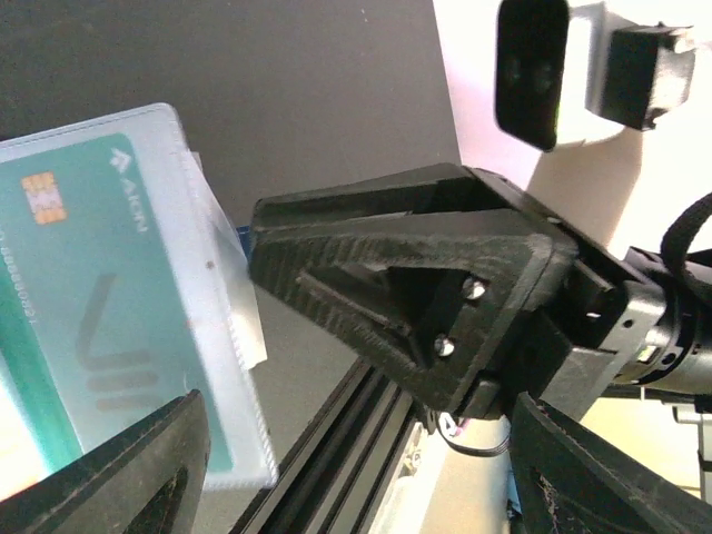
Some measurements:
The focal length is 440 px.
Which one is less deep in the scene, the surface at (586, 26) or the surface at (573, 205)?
The surface at (586, 26)
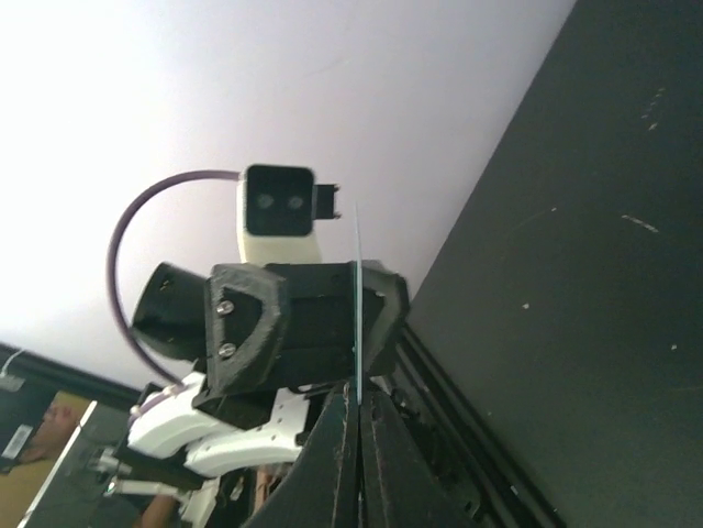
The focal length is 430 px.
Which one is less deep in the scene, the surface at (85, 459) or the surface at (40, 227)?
The surface at (40, 227)
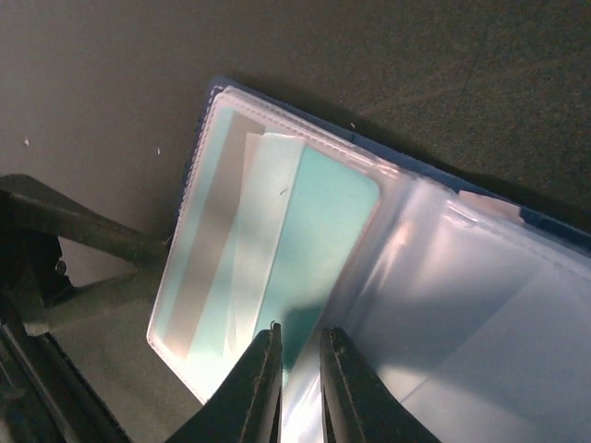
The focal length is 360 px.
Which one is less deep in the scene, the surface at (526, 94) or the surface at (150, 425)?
The surface at (526, 94)
